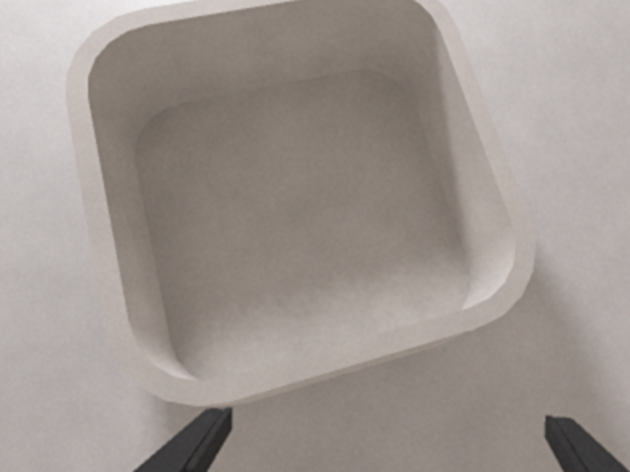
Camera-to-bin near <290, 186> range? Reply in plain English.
Around 28 centimeters.
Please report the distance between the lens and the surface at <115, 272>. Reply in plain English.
It's about 21 centimeters away.
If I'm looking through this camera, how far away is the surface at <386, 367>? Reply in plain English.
26 centimeters, roughly.
